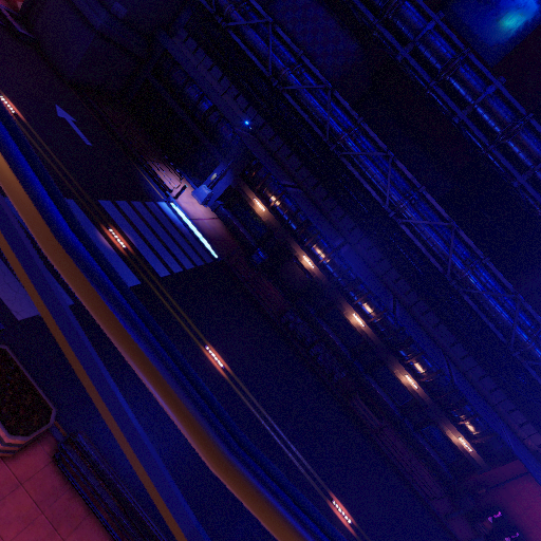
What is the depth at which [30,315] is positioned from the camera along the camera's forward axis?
931cm

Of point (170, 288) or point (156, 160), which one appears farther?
point (156, 160)

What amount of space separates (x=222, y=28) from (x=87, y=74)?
893cm

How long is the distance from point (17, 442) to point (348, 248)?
1640 centimetres

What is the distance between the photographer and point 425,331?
20.6 meters

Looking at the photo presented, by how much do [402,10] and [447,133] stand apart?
1182cm

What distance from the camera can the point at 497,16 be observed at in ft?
88.9

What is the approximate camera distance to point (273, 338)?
18593mm

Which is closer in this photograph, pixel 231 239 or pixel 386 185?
pixel 386 185

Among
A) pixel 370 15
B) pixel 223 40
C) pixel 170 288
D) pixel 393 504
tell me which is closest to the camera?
pixel 170 288

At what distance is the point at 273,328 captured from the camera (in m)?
19.4

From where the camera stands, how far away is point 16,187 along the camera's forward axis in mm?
554

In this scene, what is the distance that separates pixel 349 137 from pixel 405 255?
7.60 m

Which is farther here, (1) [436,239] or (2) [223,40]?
(2) [223,40]

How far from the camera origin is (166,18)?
2280 cm

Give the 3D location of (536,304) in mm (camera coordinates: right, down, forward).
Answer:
(20751, 2743, 26667)

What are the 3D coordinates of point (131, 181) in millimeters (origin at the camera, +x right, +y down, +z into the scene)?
(-7644, -4865, 18682)

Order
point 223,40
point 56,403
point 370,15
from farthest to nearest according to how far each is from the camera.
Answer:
point 223,40 → point 370,15 → point 56,403

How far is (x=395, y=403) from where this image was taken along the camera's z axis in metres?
22.8

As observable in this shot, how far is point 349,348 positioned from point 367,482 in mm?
8693

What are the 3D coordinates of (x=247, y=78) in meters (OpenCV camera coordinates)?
(-1.54, -12.81, 23.23)

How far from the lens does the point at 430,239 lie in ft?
61.2

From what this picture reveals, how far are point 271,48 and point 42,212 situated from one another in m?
22.6
